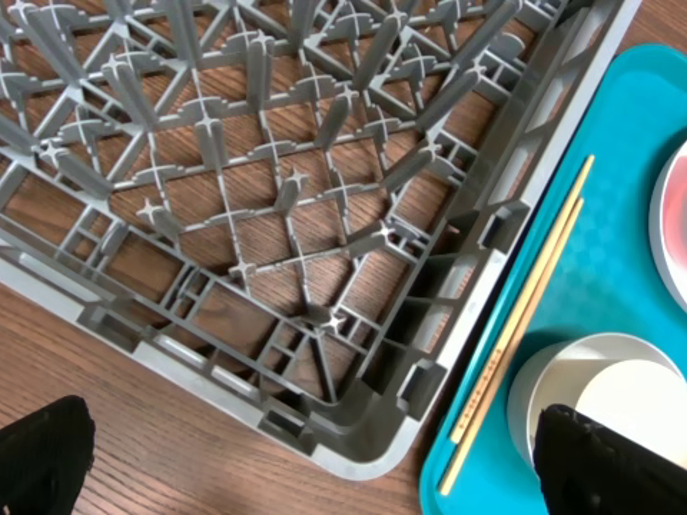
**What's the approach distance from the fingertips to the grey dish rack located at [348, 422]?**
about 131 millimetres

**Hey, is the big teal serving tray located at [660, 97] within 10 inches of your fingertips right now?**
no

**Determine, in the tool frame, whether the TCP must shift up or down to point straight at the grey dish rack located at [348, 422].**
down

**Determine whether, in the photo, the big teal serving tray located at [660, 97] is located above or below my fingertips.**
above

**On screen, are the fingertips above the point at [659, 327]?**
no

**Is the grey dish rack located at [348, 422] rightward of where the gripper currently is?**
yes

